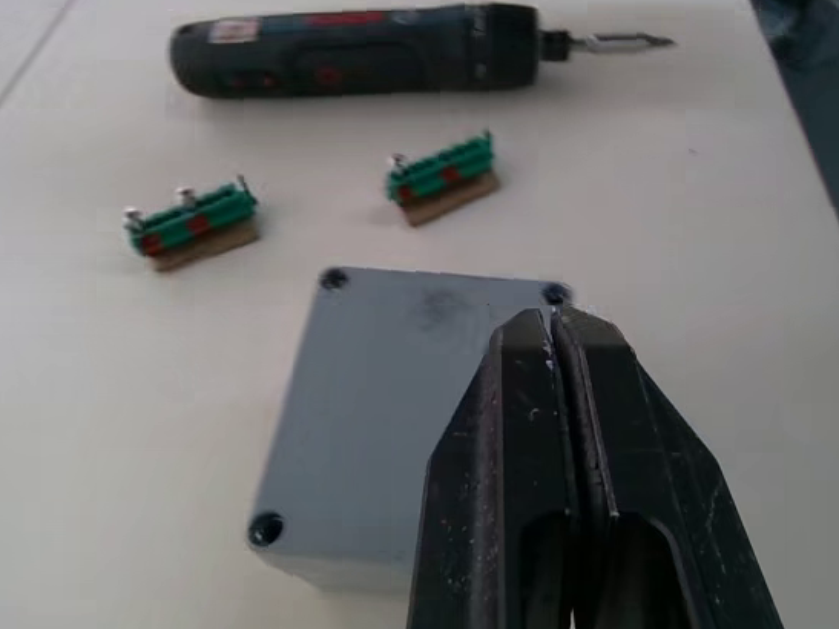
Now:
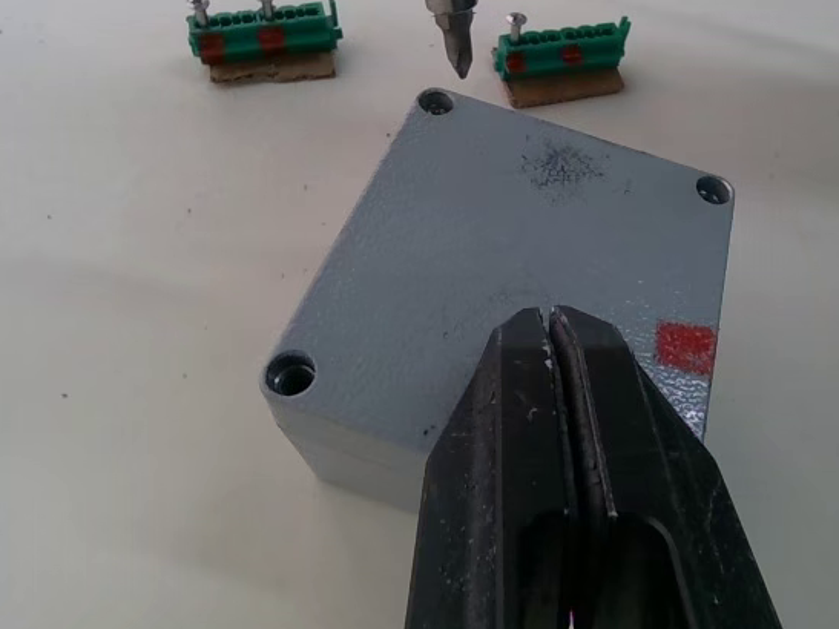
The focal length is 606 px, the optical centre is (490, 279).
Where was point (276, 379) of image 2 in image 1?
[257, 534]
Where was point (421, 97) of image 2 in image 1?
[320, 278]
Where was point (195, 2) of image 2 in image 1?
[129, 215]
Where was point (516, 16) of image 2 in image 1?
[395, 156]
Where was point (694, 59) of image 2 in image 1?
[555, 141]
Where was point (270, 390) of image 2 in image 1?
[254, 544]
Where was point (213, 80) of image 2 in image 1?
[159, 270]
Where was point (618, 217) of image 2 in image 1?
[487, 338]
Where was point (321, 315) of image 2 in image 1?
[281, 478]
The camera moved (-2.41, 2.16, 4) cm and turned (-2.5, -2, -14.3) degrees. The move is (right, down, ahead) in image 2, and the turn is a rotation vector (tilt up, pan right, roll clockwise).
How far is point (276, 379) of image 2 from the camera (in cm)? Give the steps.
Match in image 1: (257, 534)
Lens distortion: small
Corrected for the turn = (257, 534) rotated by (2.5, 2, 14.3) degrees = (233, 440)
Shift in y = 440 - 379 = 61 px
Pixels from centre = 440 - 279 = 161 px
Depth = (focal length * move down - pixels from centre * move ahead) / shift = (606 * 2.16 - 161 * 4) / 61 = (1308.96 - 644) / 61 = 664.96 / 61 = 10.9 cm
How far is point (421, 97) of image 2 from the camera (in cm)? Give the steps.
Match in image 1: (320, 278)
Lens distortion: small
Corrected for the turn = (320, 278) rotated by (2.5, 2, 14.3) degrees = (351, 213)
Shift in y = 213 - 97 = 116 px
Pixels from centre = 213 - 279 = -66 px
Depth = (focal length * move down - pixels from centre * move ahead) / shift = (606 * 2.16 - (-66) * 4) / 116 = (1308.96 - (-264)) / 116 = 1572.96 / 116 = 13.6 cm
